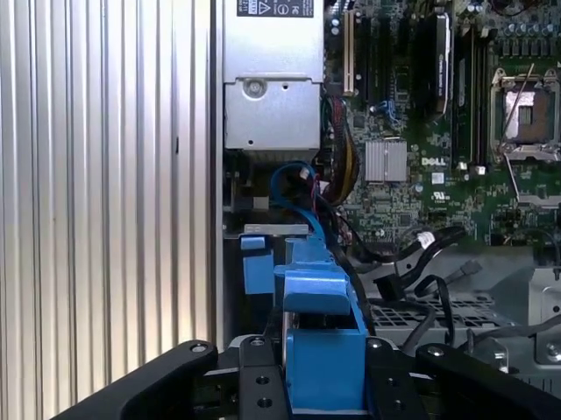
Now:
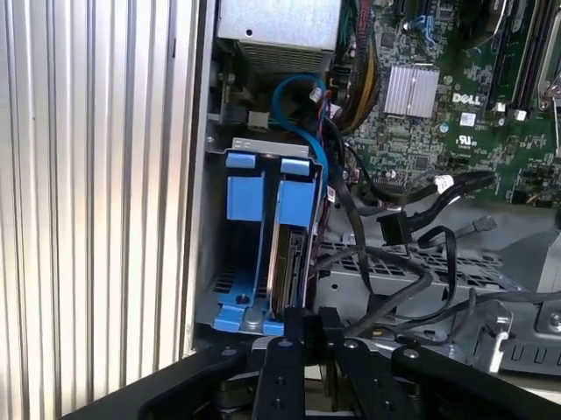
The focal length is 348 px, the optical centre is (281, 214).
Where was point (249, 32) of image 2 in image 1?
[250, 142]
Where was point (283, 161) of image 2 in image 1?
[288, 239]
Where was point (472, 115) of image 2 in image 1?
[441, 174]
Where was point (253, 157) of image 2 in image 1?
[263, 238]
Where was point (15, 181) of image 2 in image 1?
[35, 278]
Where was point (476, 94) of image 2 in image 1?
[441, 157]
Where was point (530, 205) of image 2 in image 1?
[508, 245]
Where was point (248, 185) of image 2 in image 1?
[260, 262]
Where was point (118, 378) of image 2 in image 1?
out of view
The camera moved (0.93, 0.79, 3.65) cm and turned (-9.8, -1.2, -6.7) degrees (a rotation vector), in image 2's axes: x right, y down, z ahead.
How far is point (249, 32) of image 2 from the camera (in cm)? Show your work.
Match in image 1: (250, 142)
Lens distortion: small
With the camera's turn undone = (250, 142) rotated by (9.8, 1.2, 6.7) degrees = (269, 74)
Parallax in y = 74 − 32 = 42 px
Pixels from centre = 74 − 214 = -140 px
Depth = (focal length × move down − pixels from centre × move ahead) / parallax = (348 × 0.79 − (-140) × 3.65) / 42 = (274.92 − (-511)) / 42 = 785.92 / 42 = 18.7 cm
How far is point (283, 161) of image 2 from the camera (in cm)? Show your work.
Match in image 1: (288, 239)
Lens distortion: small
With the camera's turn undone = (288, 239) rotated by (9.8, 1.2, 6.7) degrees = (296, 181)
Parallax in y = 181 − 161 = 20 px
Pixels from centre = 181 − 214 = -33 px
Depth = (focal length × move down − pixels from centre × move ahead) / parallax = (348 × 0.79 − (-33) × 3.65) / 20 = (274.92 − (-120.45)) / 20 = 395.37 / 20 = 19.8 cm
